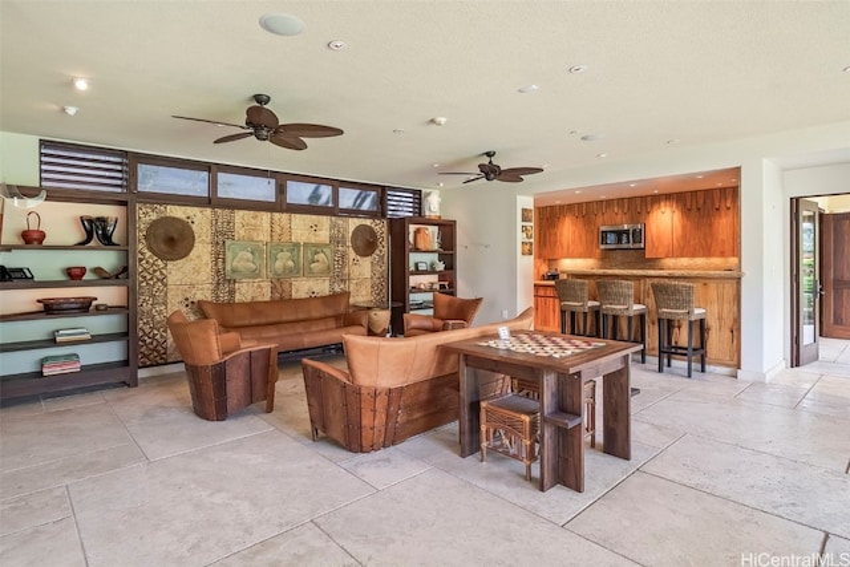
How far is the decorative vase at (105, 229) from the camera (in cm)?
518.6
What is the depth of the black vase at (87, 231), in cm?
510.9
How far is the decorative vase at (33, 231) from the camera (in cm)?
478.5
